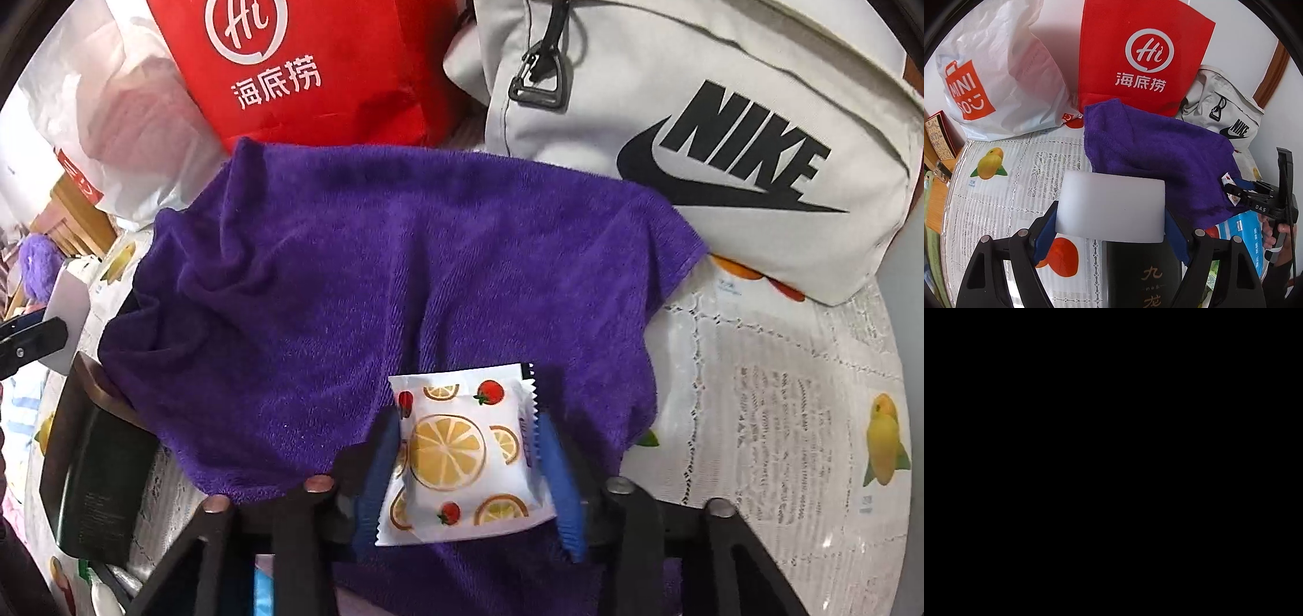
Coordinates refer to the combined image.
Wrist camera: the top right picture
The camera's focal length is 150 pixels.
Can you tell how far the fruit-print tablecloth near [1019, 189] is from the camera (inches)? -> 7.2in.
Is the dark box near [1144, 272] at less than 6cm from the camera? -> No.
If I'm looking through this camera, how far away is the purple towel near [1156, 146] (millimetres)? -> 265mm.
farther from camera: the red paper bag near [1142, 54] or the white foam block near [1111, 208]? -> The red paper bag.
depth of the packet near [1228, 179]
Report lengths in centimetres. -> 22.7cm.
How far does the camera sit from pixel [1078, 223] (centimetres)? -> 9.5cm.
